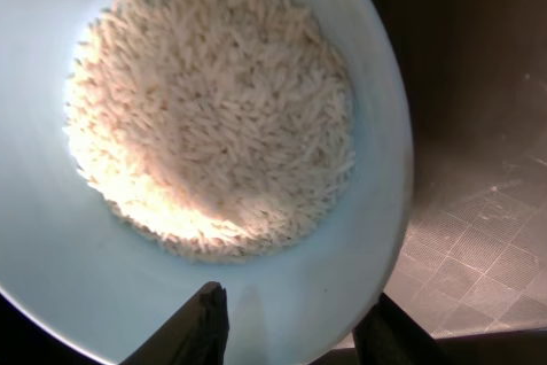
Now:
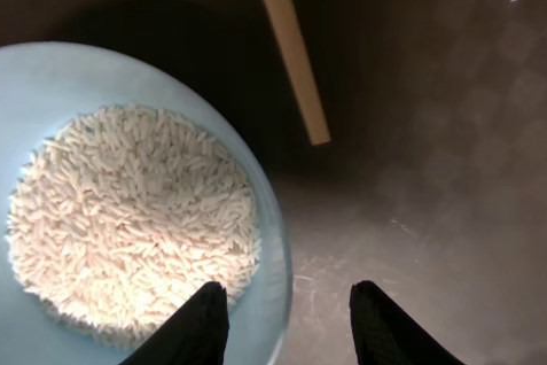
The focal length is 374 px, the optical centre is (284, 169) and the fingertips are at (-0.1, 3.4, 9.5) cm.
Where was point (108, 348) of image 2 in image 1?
[173, 256]
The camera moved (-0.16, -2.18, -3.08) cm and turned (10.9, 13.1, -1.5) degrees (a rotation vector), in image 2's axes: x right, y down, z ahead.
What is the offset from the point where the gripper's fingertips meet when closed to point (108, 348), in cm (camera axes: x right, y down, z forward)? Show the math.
Match in image 1: (173, 256)
Lens distortion: small
Without the rotation = (173, 256) rotated by (-10.9, -13.1, 1.5) degrees = (55, 345)
Parallax in x = 55 - 108 = -53 px
Pixels from centre = 55 - 284 = -229 px
Depth = (focal length × move right - pixels from centre × move ahead) / parallax = (374 × (-0.16) - (-229) × (-3.08)) / (-53) = (-59.84 - 705.32) / (-53) = -765.16 / (-53) = 14.4 cm
Right of the camera ≈ -6.9 cm
Down from the camera ≈ 7.0 cm
Offset = (right, down, depth) - fingertips = (-6.9, 7.0, 14.4) - (-0.1, 3.4, 9.5) = (-6.8, 3.6, 4.9) cm
Between the fingers? no
